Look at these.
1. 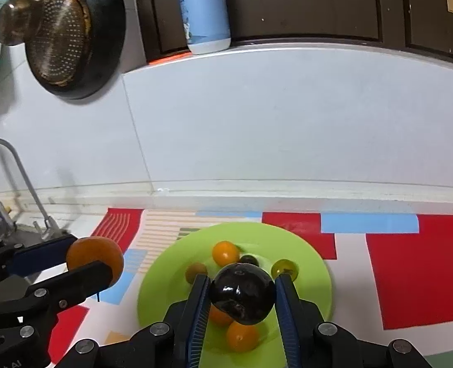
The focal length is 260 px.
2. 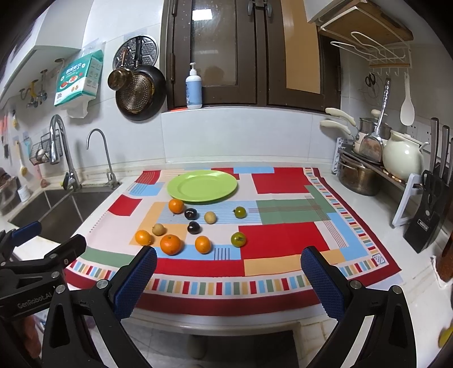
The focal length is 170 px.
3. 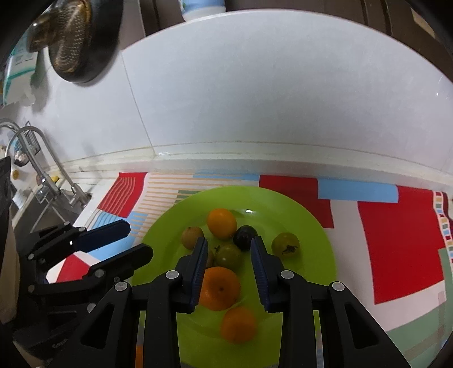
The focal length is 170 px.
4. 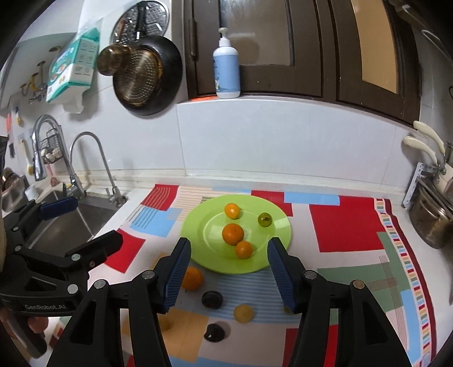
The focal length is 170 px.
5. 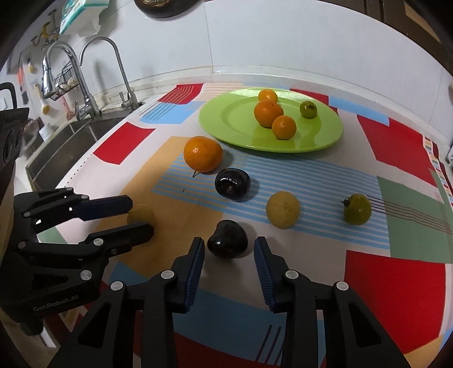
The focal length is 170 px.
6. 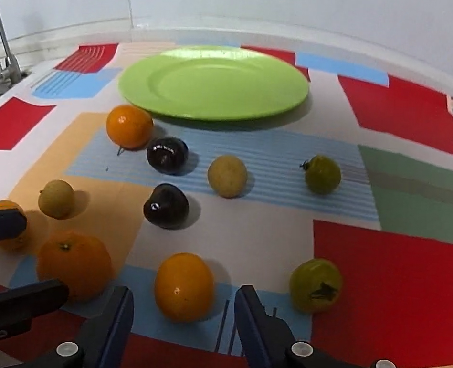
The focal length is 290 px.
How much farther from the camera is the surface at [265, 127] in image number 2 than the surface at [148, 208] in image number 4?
18.8 centimetres.
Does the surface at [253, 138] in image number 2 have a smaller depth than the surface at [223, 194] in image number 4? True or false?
False.
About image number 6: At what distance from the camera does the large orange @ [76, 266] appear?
12.5 centimetres.
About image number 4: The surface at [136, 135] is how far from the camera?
44.6 centimetres.
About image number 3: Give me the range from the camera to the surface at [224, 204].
22.5 centimetres.
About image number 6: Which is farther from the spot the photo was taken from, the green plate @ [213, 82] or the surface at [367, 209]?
The green plate @ [213, 82].
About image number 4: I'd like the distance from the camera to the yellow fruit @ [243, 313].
19.1 centimetres.
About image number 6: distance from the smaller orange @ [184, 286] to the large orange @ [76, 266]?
5.5 centimetres.
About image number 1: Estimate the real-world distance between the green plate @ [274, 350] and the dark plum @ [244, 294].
14.3 centimetres.
